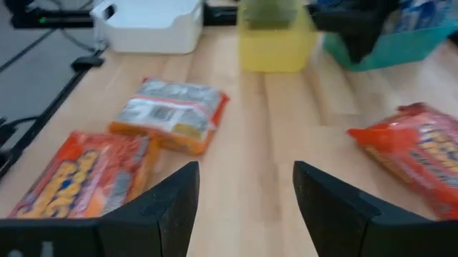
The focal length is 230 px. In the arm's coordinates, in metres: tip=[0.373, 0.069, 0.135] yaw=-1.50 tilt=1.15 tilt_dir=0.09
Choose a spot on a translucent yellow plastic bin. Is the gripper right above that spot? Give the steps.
Translucent yellow plastic bin: at (274, 49)
Going straight down, the gripper lands: below the picture
Error right in the picture ≈ 0.061 m
Error up in the picture ≈ 0.298 m
Picture right, in the arm's axes = (cos(yaw), sin(yaw)) = (cos(-1.50), sin(-1.50)) = (0.071, -0.997)
Picture up, in the arm's axes = (-sin(yaw), cos(yaw)) = (0.997, 0.071)
Move = error right × picture right + error up × picture up = 0.061 × (0.071, -0.997) + 0.298 × (0.997, 0.071) = (0.301, -0.040) m
New position = tip + move = (0.373, 0.069) + (0.301, -0.040) = (0.674, 0.029) m
Length of the move = √(0.301² + (-0.040)²) = 0.304 m
Lined up (within 0.02 m)? 0.304 ≥ 0.02, so no
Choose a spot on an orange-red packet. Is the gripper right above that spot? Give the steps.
Orange-red packet: at (93, 178)
Going straight down, the gripper lands: below the picture
Error right in the picture ≈ -0.149 m
Error up in the picture ≈ 0.064 m
Picture right, in the arm's axes = (cos(yaw), sin(yaw)) = (cos(-1.50), sin(-1.50)) = (0.071, -0.997)
Picture up, in the arm's axes = (-sin(yaw), cos(yaw)) = (0.997, 0.071)
Move = error right × picture right + error up × picture up = -0.149 × (0.071, -0.997) + 0.064 × (0.997, 0.071) = (0.053, 0.153) m
New position = tip + move = (0.373, 0.069) + (0.053, 0.153) = (0.426, 0.222) m
Length of the move = √(0.053² + 0.153²) = 0.162 m
Lined up (within 0.02 m)? 0.162 ≥ 0.02, so no
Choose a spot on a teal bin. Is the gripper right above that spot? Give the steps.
Teal bin: at (403, 47)
Going straight down, the gripper lands: below the picture
Error right in the picture ≈ 0.287 m
Error up in the picture ≈ 0.320 m
Picture right, in the arm's axes = (cos(yaw), sin(yaw)) = (cos(-1.50), sin(-1.50)) = (0.071, -0.997)
Picture up, in the arm's axes = (-sin(yaw), cos(yaw)) = (0.997, 0.071)
Move = error right × picture right + error up × picture up = 0.287 × (0.071, -0.997) + 0.320 × (0.997, 0.071) = (0.339, -0.263) m
New position = tip + move = (0.373, 0.069) + (0.339, -0.263) = (0.712, -0.194) m
Length of the move = √(0.339² + (-0.263)²) = 0.429 m
Lined up (within 0.02 m)? 0.429 ≥ 0.02, so no
